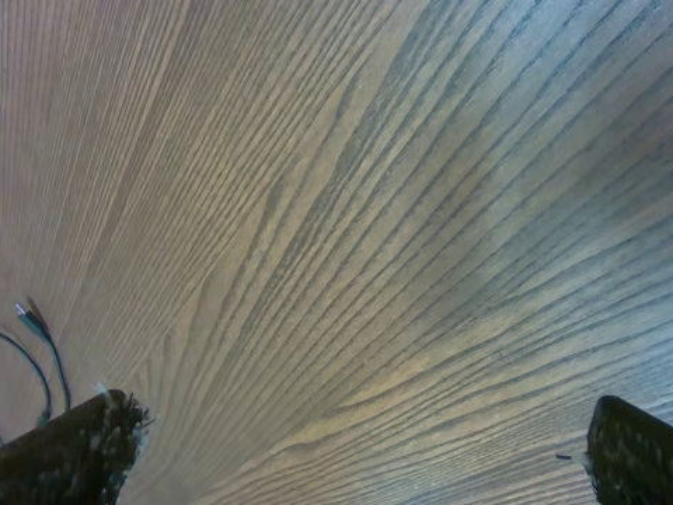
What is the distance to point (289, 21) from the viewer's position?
8.36 inches

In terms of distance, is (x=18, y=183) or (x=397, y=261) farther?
(x=18, y=183)

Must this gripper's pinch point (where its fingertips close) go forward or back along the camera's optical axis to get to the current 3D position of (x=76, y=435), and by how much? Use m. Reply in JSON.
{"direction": "back", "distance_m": 0.017}

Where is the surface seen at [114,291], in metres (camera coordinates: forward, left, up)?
(0.388, 0.182, -0.032)

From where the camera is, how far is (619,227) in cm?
16.5

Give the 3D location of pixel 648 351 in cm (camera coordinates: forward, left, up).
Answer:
(17.5, -12.6, -4.0)

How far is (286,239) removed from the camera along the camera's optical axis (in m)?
0.26

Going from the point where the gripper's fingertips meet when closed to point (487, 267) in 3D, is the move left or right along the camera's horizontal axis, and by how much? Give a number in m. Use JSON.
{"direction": "right", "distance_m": 0.061}

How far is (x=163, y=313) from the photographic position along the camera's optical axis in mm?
360

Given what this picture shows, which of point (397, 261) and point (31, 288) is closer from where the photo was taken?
point (397, 261)

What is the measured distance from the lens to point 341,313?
0.847 ft

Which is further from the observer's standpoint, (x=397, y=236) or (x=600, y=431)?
(x=397, y=236)

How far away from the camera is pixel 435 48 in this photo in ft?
0.59

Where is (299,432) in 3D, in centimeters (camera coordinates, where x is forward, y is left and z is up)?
(32.0, 2.5, -12.5)

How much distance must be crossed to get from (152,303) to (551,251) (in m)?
0.30

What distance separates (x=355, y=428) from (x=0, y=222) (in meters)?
0.40

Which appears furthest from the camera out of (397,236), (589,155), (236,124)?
(236,124)

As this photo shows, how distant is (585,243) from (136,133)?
0.888 feet

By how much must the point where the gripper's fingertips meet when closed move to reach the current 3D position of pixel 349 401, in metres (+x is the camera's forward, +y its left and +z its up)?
(0.186, -0.002, -0.057)

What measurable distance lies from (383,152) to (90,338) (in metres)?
0.37

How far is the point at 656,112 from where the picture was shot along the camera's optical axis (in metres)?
0.15

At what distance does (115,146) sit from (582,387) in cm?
31.6

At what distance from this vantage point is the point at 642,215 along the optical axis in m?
0.16

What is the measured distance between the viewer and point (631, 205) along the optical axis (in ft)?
0.53

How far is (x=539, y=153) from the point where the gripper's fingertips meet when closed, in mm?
129

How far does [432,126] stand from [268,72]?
0.297ft

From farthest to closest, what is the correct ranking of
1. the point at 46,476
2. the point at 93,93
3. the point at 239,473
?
1. the point at 239,473
2. the point at 93,93
3. the point at 46,476
